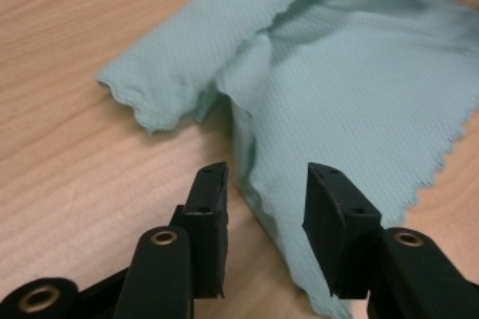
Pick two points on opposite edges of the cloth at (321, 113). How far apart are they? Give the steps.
Real size ≈ 16.1 cm
Edge pixels: (168, 20), (431, 181)
Size in the image = √((431 - 168)² + (181 - 20)²) = 308 px
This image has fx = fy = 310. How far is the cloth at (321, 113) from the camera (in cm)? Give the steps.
Depth = focal length · real size / size in the image = 310 · 16.1 / 308 = 16.2 cm
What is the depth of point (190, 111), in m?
0.150
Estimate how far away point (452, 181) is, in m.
0.151
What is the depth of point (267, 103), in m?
0.159
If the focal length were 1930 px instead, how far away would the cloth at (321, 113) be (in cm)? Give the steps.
Depth = focal length · real size / size in the image = 1930 · 16.1 / 308 = 100.9 cm
